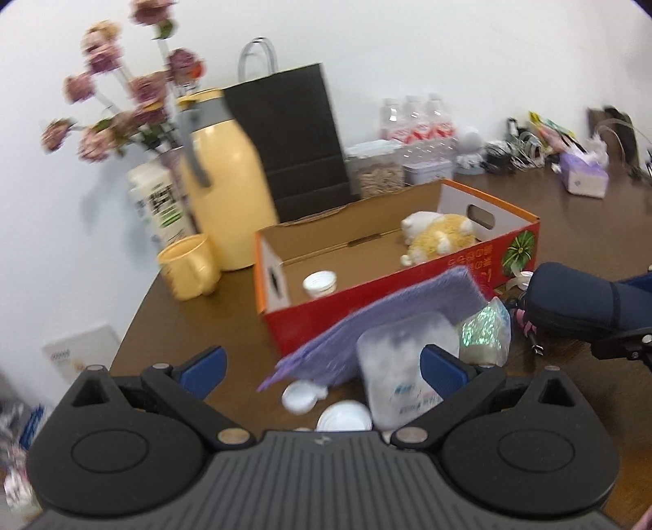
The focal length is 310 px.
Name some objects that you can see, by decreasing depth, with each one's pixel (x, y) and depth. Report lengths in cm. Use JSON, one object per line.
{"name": "clear plastic bottle", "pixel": [390, 111], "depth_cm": 65.9}
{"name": "clear plastic container", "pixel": [375, 167], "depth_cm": 61.1}
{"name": "red cardboard box", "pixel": [362, 241], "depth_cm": 49.7}
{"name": "yellow mug", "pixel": [190, 268], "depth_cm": 44.8}
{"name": "dried pink flower", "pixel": [141, 116], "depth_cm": 41.4}
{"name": "dried pink flower", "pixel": [185, 66], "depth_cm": 40.1}
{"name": "white round lid", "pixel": [317, 283], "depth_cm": 39.0}
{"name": "dried pink flower", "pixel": [150, 89], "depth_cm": 38.9}
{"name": "dried pink flower", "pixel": [94, 146], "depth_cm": 38.6}
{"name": "yellow plush toy", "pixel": [451, 233], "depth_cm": 35.1}
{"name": "white round lid", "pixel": [300, 396], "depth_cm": 24.9}
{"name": "white round lid", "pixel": [349, 415], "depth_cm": 21.5}
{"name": "purple cloth", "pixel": [329, 359], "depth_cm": 20.6}
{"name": "clear plastic container", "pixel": [397, 393], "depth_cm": 17.5}

